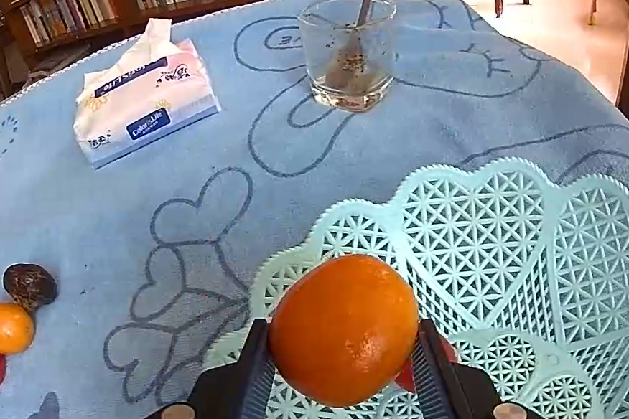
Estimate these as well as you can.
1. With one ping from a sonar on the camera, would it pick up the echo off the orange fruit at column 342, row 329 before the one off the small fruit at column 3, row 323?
Yes.
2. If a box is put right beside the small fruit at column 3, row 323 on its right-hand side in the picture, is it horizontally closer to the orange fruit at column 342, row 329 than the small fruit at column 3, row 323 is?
Yes.
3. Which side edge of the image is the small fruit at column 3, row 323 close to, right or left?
Left.
